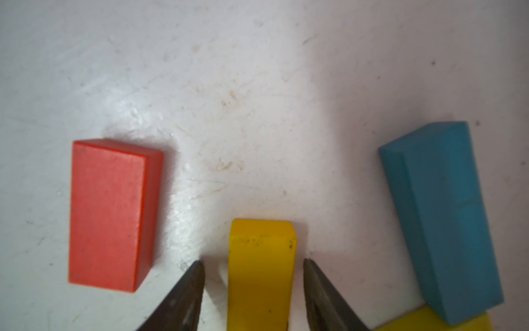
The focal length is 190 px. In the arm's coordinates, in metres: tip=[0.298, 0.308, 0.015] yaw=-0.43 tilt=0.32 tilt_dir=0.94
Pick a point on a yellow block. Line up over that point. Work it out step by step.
Yellow block: pixel (263, 242)
Spot straight below the gripper: (259, 271)
Gap right in the picture ≈ 0.001 m
Gap up in the picture ≈ 0.022 m
Picture right, in the arm's axes = (cos(yaw), sin(yaw)) = (cos(-0.43), sin(-0.43)) = (0.909, -0.417)
Picture up, in the arm's axes = (-sin(yaw), cos(yaw)) = (0.417, 0.909)
Move = gap right * picture right + gap up * picture up = 0.001 * (0.909, -0.417) + 0.022 * (0.417, 0.909) = (0.010, 0.020) m
Target = tip + move = (0.298, 0.308) + (0.010, 0.020) = (0.308, 0.328) m
Distance to move = sqrt(0.010^2 + 0.020^2) = 0.022 m
Lined up before moving (within 0.02 m)? 0.022 >= 0.02, so no
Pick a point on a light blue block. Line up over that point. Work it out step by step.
Light blue block: pixel (428, 162)
Spot straight below the gripper: (259, 271)
Gap right in the picture ≈ 0.070 m
Gap up in the picture ≈ 0.054 m
Picture right, in the arm's axes = (cos(yaw), sin(yaw)) = (cos(-0.43), sin(-0.43)) = (0.909, -0.417)
Picture up, in the arm's axes = (-sin(yaw), cos(yaw)) = (0.417, 0.909)
Move = gap right * picture right + gap up * picture up = 0.070 * (0.909, -0.417) + 0.054 * (0.417, 0.909) = (0.086, 0.020) m
Target = tip + move = (0.298, 0.308) + (0.086, 0.020) = (0.384, 0.328) m
Distance to move = sqrt(0.086^2 + 0.020^2) = 0.088 m
Lined up before moving (within 0.02 m)? 0.088 >= 0.02, so no
